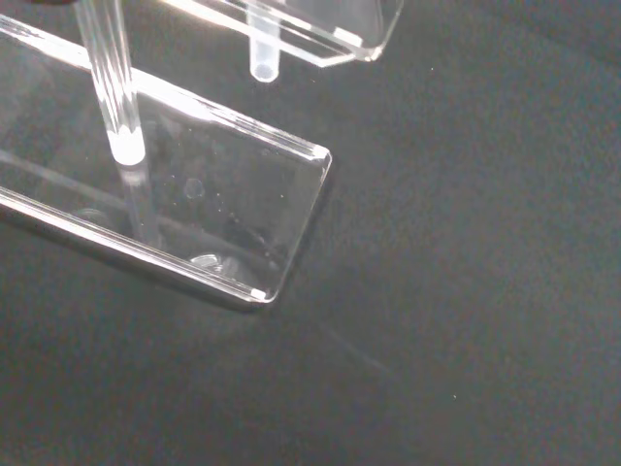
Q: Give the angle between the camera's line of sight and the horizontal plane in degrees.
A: ~66°
